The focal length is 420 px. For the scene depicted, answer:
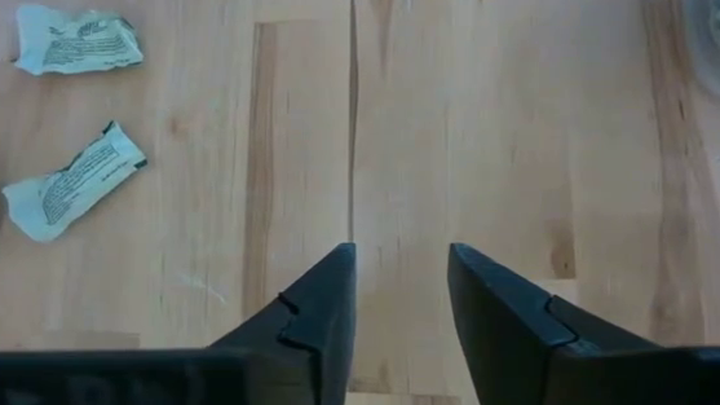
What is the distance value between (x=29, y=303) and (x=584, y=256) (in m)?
0.230

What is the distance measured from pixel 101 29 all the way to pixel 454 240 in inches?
7.14

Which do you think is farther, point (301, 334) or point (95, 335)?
point (95, 335)

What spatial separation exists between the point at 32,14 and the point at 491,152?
0.214 meters

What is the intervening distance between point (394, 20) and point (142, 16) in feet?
0.383

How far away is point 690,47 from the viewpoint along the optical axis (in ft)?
0.526

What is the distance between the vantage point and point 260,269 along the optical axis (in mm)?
173

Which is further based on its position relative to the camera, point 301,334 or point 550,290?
point 550,290

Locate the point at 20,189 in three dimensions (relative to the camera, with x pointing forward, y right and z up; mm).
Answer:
(183, -146, 6)

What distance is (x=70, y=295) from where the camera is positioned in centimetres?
18.2

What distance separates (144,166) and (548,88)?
17.4 cm

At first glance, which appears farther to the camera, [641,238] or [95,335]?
[95,335]

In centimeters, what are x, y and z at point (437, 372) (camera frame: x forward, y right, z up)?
(15.9, 2.9, -6.4)

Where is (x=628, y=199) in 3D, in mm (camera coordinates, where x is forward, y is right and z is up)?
(157, 103, 1)

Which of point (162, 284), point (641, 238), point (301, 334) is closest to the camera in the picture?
point (301, 334)

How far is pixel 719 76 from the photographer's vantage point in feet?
0.517

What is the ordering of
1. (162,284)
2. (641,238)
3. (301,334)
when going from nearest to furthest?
(301,334) < (641,238) < (162,284)

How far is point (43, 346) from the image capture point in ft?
0.593

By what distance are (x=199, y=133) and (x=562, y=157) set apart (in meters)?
0.151

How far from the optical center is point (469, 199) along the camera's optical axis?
6.50 inches

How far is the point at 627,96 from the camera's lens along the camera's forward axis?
0.161m

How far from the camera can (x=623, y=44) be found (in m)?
0.164

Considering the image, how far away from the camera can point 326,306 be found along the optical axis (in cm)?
7.3
